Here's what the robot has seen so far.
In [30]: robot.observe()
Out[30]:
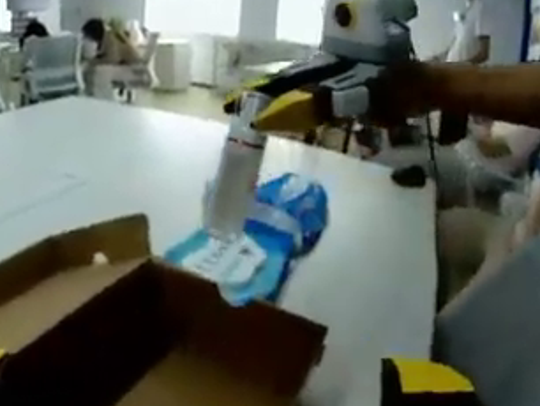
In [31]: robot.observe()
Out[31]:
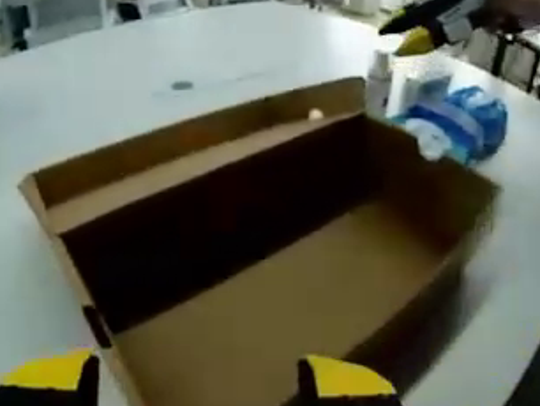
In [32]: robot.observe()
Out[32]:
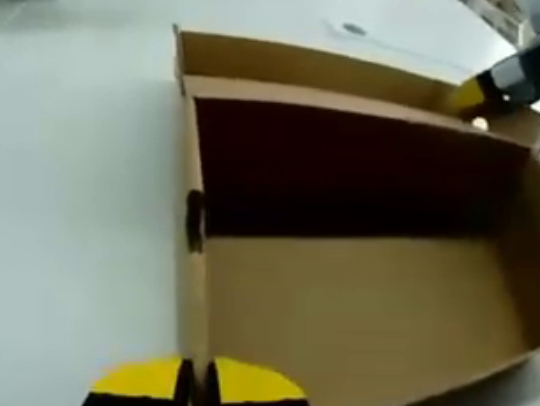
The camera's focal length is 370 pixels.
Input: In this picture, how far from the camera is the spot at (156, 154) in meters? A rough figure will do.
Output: 0.3
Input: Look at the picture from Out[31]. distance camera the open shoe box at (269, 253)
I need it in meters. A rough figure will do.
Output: 0.3
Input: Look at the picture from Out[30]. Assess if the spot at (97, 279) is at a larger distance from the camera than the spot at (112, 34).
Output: no
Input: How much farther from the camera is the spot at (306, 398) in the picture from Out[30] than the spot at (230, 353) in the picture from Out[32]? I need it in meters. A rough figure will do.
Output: 0.1
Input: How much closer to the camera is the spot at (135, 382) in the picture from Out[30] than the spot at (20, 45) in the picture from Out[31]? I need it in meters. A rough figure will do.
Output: 1.8
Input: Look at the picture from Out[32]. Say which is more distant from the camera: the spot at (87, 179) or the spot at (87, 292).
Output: spot at (87, 179)
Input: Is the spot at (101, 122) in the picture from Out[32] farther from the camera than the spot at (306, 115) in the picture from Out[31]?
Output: no
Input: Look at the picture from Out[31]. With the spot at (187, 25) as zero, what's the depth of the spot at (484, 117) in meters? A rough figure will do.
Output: -0.5
